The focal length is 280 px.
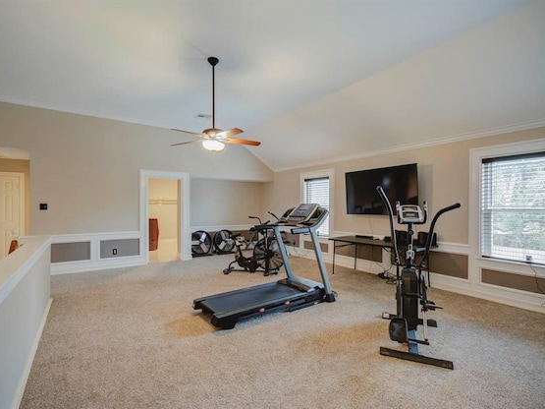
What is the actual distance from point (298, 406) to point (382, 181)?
14.1 feet

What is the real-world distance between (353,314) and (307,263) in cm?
294

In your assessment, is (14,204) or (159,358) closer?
(159,358)

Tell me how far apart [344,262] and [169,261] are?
408 cm

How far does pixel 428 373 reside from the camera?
234 cm

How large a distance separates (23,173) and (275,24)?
22.2 feet

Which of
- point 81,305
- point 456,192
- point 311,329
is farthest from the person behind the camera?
point 456,192

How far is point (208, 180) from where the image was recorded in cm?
797

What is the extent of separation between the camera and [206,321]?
327cm

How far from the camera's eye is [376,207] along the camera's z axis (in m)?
5.50

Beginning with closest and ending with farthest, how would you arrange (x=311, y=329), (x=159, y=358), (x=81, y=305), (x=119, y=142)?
(x=159, y=358) → (x=311, y=329) → (x=81, y=305) → (x=119, y=142)

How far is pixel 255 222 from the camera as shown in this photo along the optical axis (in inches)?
345

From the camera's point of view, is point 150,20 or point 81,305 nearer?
point 150,20

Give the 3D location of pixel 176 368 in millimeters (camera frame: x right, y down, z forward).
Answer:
(-818, 1382, 2329)

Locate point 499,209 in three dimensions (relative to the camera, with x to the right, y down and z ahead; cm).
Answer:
(322, 8, 409)

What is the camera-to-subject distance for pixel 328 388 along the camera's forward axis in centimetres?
210

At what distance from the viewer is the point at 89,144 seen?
552cm

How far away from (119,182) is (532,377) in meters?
6.69

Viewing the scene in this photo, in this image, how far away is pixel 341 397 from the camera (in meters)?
2.01

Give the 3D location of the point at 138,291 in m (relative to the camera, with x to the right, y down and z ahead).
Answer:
(-2.11, 1.37, 4.32)

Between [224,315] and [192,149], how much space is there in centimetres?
485

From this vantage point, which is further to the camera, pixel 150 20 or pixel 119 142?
pixel 119 142

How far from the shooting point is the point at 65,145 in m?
5.27
